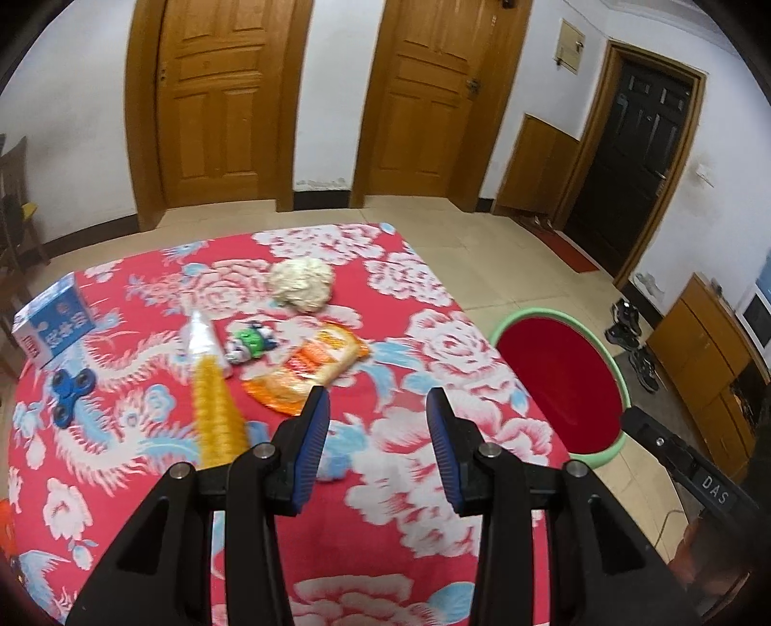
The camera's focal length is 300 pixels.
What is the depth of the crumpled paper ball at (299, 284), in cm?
29.4
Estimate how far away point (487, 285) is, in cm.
140.1
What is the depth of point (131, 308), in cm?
25.4
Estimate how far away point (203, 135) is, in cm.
127.4
